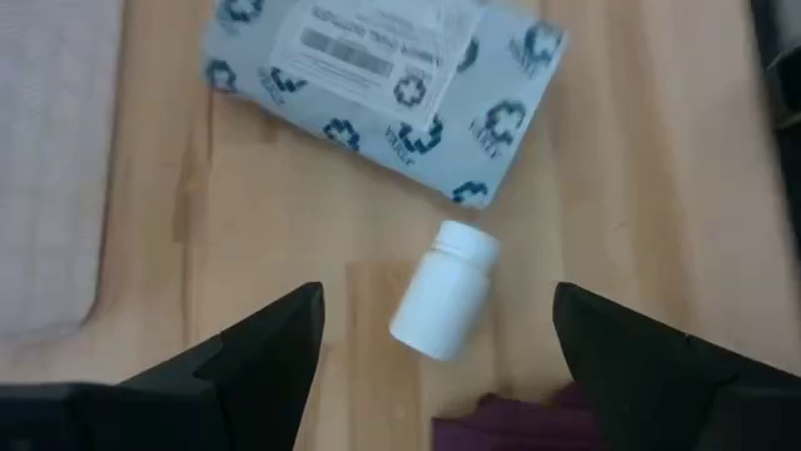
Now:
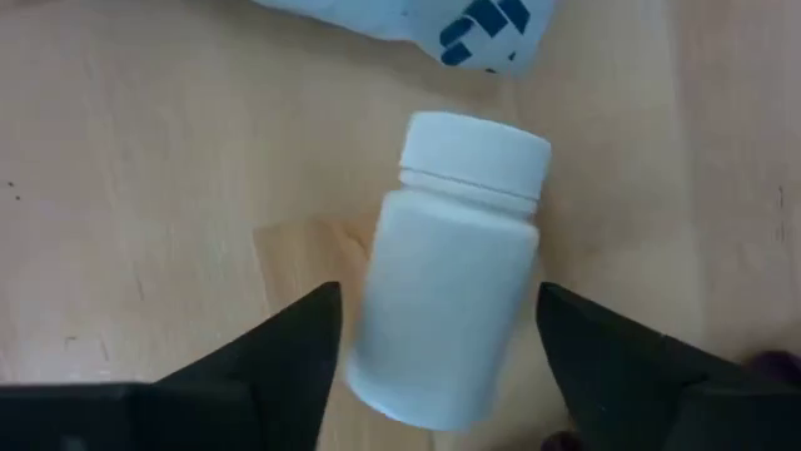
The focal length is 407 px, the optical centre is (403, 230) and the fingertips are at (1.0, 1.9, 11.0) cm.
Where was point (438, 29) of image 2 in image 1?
[452, 188]
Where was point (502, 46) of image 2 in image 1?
[477, 199]
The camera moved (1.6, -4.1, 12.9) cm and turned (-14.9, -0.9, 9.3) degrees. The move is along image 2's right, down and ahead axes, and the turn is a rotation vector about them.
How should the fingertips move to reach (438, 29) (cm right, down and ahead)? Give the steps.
In image 1: (452, 188)
Lens distortion: small
Without the rotation = (452, 188) rotated by (14.9, 0.9, -9.3) degrees = (445, 67)
Parallax in y = 67 − 29 = 38 px
Pixels from centre = 67 − 230 = -163 px
Depth = (focal length × move down − pixels from centre × move ahead) / parallax = (407 × (-4.1) − (-163) × 12.9) / 38 = (-1668.7 − (-2102.7)) / 38 = 434 / 38 = 11.4 cm
Right of the camera = (x − centre x) × depth / focal length = (438 − 403) × 11.4 / 407 = 1.0 cm
Down from the camera = (y − centre y) × depth / focal length = (29 − 230) × 11.4 / 407 = -5.6 cm
From the fingertips = (right, down, depth) − fingertips = (1.0, -5.6, 11.4) − (1.0, 1.9, 11.0) = (0.0, -7.5, 0.4) cm
If I closed now, would that point be between the fingertips? no
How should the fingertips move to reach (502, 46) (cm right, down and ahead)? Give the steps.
In image 1: (477, 199)
Lens distortion: small, but the parallax is too slight for a reliable depth
Depth by eye ≈ 10.6 cm
Right of the camera = (x − centre x) × depth / focal length = (502 − 403) × 10.6 / 407 = 2.6 cm
Down from the camera = (y − centre y) × depth / focal length = (46 − 230) × 10.6 / 407 = -4.8 cm
From the fingertips = (right, down, depth) − fingertips = (2.6, -4.8, 10.6) − (1.0, 1.9, 11.0) = (1.6, -6.7, -0.4) cm
If I closed now, would that point be between the fingertips? no
